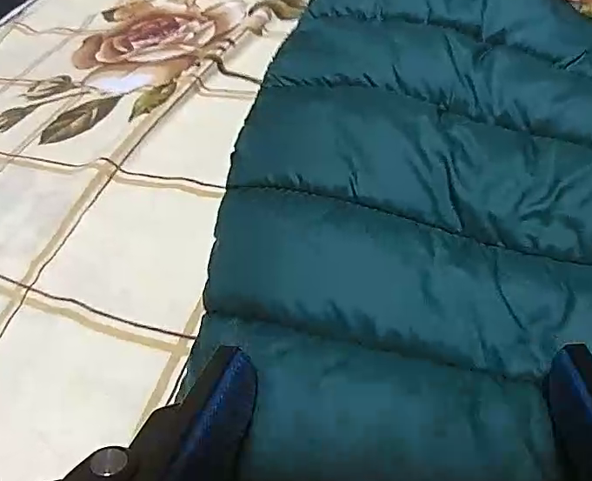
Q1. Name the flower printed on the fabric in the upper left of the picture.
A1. It is a rose with leaves around it.

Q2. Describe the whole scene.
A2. A puffy, quilted dark teal item, likely a jacket, lies on a cream cloth printed with a rose and a grid of brown and tan lines. Two dark gripper fingers with blue inner surfaces reach in from the bottom corners of the view.

Q3. Which object lies further away from the lens, the spot at (574, 200) or the spot at (271, 137)?
A3. the spot at (271, 137)

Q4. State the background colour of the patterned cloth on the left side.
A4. The patterned cloth has a cream background.

Q5. What is the distance between the spot at (184, 352) and the spot at (140, 108), measured point to point, in mm?
A5. 210 millimeters

Q6. Compared to the dark teal quilted jacket at (580, 188), how much farther from the lens is the spot at (184, 352), in mm?
A6. 88 millimeters

